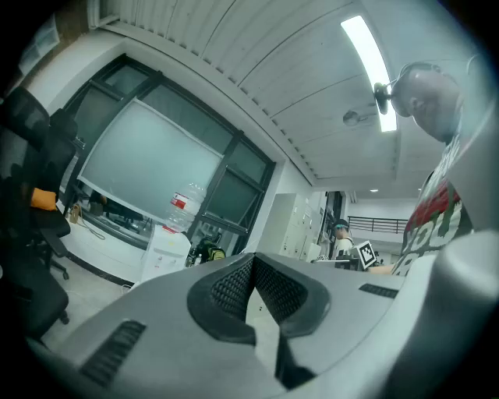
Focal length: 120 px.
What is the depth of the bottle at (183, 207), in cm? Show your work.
Real span ≈ 23.4 cm
Endpoints: (170, 200), (196, 214)
Span in the image = √((196 - 170)² + (214 - 200)²) = 30 px
Depth = focal length · real span / span in the image = 120 · 23.4 / 30 = 93.6 cm
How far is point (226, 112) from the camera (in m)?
1.580
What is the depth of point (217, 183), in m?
1.641
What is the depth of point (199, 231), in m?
1.756
